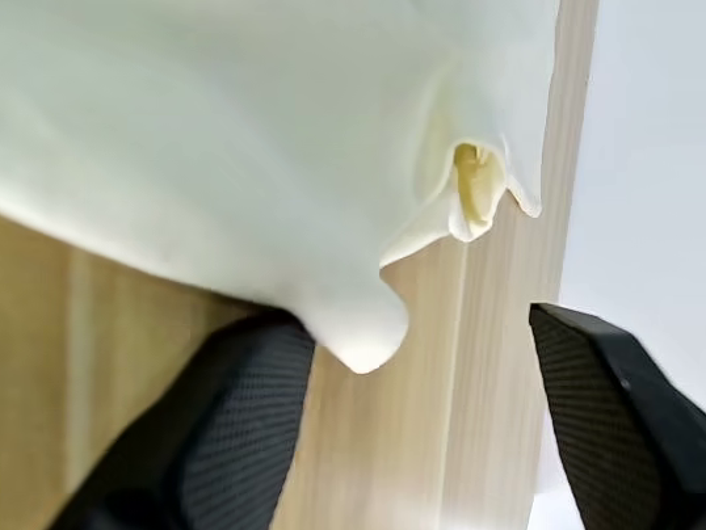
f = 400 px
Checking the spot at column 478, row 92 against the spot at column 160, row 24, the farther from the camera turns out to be the spot at column 478, row 92.
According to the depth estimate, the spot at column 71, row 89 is 7.2 cm from the camera.
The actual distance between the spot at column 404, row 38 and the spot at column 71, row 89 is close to 10.3 cm.
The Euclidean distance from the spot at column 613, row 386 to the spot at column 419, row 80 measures 12.0 cm.
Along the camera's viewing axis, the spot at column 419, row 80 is 14.3 cm out.
